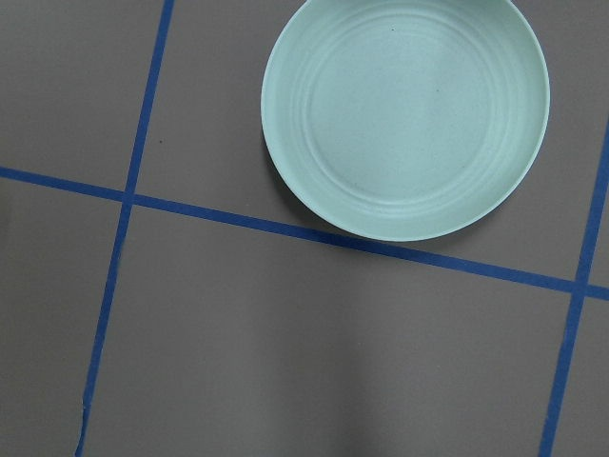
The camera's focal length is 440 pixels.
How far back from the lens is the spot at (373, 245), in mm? around 387 mm
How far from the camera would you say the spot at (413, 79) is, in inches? around 14.9 in
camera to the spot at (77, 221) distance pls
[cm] around 42.5 cm
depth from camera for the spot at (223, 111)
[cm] around 40.7 cm
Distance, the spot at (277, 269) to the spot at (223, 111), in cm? around 15.4 cm
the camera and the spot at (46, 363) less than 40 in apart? yes
